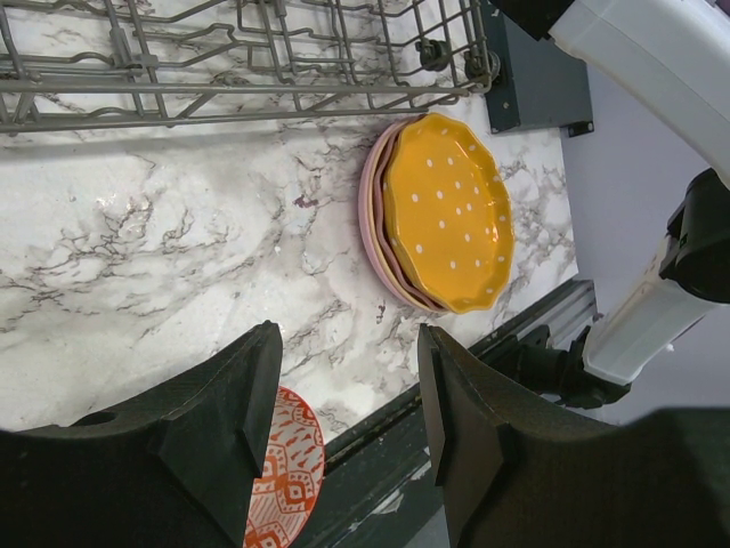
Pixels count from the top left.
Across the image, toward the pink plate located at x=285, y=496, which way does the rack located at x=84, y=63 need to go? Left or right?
right

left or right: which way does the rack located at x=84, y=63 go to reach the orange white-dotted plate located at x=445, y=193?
right

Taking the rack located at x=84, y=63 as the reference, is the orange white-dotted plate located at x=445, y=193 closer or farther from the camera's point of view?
farther

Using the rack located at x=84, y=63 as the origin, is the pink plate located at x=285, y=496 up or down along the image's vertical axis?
down

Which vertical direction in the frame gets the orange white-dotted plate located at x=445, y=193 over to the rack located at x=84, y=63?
up

